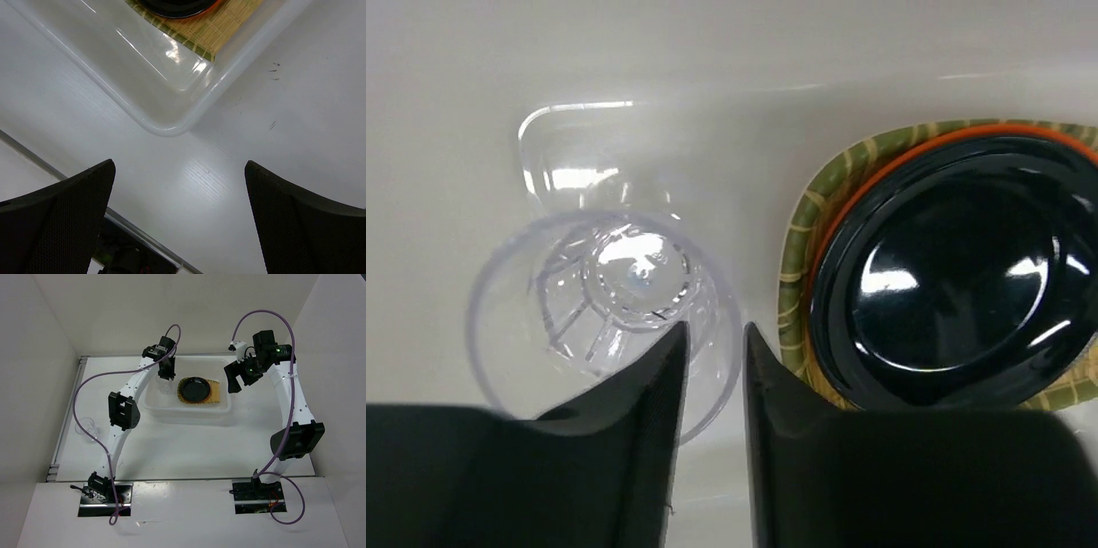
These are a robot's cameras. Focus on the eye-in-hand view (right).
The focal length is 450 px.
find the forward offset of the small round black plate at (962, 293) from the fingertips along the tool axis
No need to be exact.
52 millimeters.

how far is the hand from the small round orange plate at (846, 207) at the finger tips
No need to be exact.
81 millimeters.

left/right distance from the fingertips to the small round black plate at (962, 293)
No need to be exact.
118 millimeters to the right.

